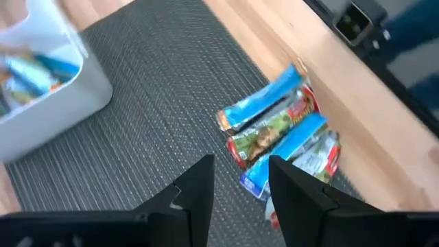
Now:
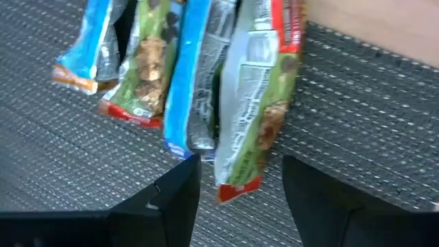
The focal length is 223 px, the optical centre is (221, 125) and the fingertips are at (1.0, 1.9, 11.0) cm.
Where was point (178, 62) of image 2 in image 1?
[278, 144]
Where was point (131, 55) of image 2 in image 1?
[257, 128]
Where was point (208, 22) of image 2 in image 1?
[304, 141]
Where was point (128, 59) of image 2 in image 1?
[255, 129]
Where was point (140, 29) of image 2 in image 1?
[272, 123]
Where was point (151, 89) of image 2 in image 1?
[257, 148]
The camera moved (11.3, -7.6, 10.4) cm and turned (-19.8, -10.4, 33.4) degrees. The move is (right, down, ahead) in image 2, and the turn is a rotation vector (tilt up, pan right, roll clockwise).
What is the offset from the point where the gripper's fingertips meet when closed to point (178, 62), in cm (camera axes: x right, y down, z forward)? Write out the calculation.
Match in image 1: (278, 144)
Lens distortion: small
Without the rotation = (278, 144) rotated by (19.8, 10.4, -33.4) degrees = (304, 16)
Shift in x = 304 - 178 = 126 px
Pixels from centre = 304 - 221 = 83 px
Depth = (focal length × move right - pixels from centre × move ahead) / shift = (223 × 11.3 - 83 × 10.4) / 126 = (2519.9 - 863.2) / 126 = 1656.7 / 126 = 13.1 cm
Right of the camera = (x - centre x) × depth / focal length = (178 - 221) × 13.1 / 223 = -2.5 cm
Down from the camera = (y - centre y) × depth / focal length = (62 - 125) × 13.1 / 223 = -3.7 cm
Offset = (right, down, depth) - fingertips = (-2.5, -3.7, 13.1) - (1.0, 1.9, 11.0) = (-3.5, -5.6, 2.1) cm
Between the fingers? no
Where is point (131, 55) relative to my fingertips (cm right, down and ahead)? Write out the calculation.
Match in image 1: (257, 128)
Lens distortion: small
Without the rotation = (257, 128) rotated by (19.8, 10.4, -33.4) degrees = (274, 15)
Shift in x = 274 - 131 = 143 px
Pixels from centre = 274 - 221 = 53 px
Depth = (focal length × move right - pixels from centre × move ahead) / shift = (223 × 11.3 - 53 × 10.4) / 143 = (2519.9 - 551.2) / 143 = 1968.7 / 143 = 13.8 cm
Right of the camera = (x - centre x) × depth / focal length = (131 - 221) × 13.8 / 223 = -5.6 cm
Down from the camera = (y - centre y) × depth / focal length = (55 - 125) × 13.8 / 223 = -4.3 cm
Offset = (right, down, depth) - fingertips = (-5.6, -4.3, 13.8) - (1.0, 1.9, 11.0) = (-6.6, -6.2, 2.8) cm
Between the fingers? no
